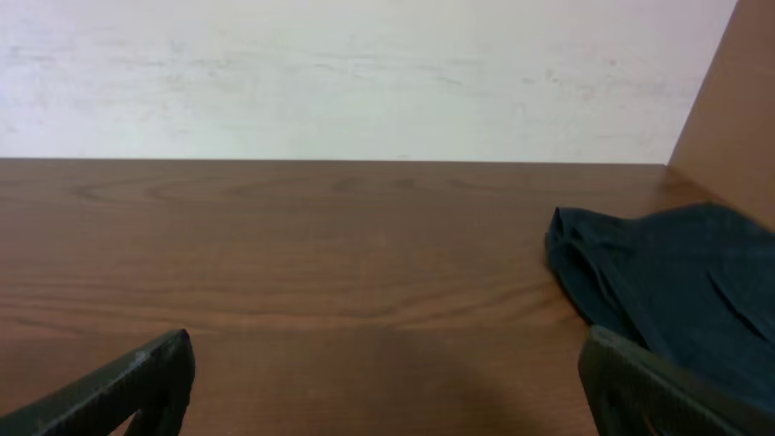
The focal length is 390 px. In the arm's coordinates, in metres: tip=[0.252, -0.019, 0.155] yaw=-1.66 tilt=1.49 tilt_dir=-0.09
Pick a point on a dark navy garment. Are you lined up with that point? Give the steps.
Dark navy garment: pixel (666, 274)
Spot straight below the gripper: below the image
Error right in the image ~ 0.263 m
Error up in the image ~ 0.226 m
Image right, in the arm's axes = (cos(yaw), sin(yaw)) = (cos(-1.66), sin(-1.66)) = (-0.089, -0.996)
Image up, in the arm's axes = (-sin(yaw), cos(yaw)) = (0.996, -0.089)
Move = error right * image right + error up * image up = 0.263 * (-0.089, -0.996) + 0.226 * (0.996, -0.089) = (0.202, -0.282) m
Goal = tip + move = (0.252, -0.019) + (0.202, -0.282) = (0.454, -0.301) m
Distance to move = sqrt(0.202**2 + (-0.282)**2) = 0.347 m
Lined up (within 0.02 m)? 0.347 >= 0.02, so no
